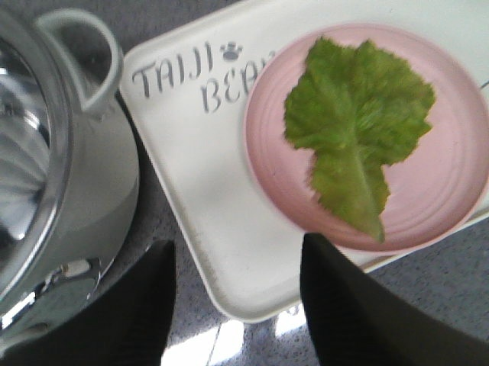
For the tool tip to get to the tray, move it 40 millimeters left, 19 millimeters up and 256 millimeters forward.
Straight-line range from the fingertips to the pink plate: 259 millimeters.
